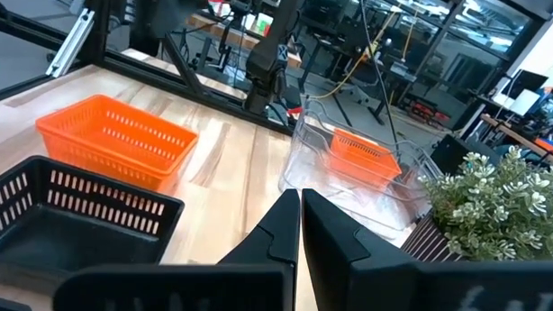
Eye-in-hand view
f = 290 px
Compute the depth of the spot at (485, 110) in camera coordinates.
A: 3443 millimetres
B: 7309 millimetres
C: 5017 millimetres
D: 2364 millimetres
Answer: A: 3443 millimetres
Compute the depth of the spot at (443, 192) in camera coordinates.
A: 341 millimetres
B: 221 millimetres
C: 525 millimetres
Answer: A: 341 millimetres
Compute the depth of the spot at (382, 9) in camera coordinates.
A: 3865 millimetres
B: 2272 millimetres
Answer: A: 3865 millimetres
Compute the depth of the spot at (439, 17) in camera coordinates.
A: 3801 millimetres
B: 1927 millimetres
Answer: A: 3801 millimetres
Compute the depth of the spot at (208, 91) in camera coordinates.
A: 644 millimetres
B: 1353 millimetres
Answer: A: 644 millimetres
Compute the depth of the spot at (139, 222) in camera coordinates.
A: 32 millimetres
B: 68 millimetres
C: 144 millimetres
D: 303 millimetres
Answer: D: 303 millimetres
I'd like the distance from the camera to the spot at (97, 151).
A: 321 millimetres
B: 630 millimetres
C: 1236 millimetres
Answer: A: 321 millimetres
